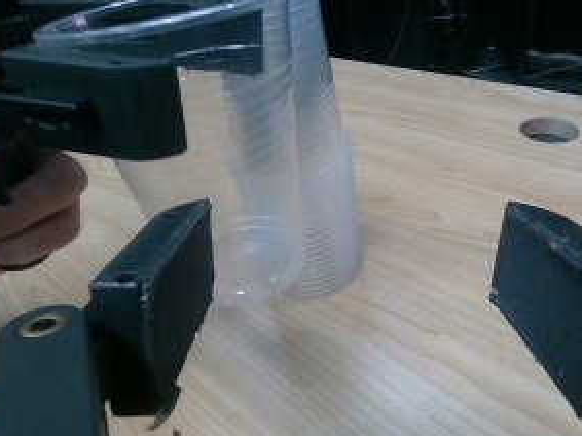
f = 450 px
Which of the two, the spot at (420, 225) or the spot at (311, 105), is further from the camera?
the spot at (420, 225)

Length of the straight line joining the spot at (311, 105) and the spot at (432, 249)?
14.4 cm

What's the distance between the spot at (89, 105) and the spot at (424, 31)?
171.4 cm

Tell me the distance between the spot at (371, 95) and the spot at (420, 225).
23.9 cm

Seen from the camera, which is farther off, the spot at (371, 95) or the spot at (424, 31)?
the spot at (424, 31)

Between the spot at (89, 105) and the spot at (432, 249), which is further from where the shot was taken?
the spot at (432, 249)

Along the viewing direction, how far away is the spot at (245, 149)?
13.7 cm

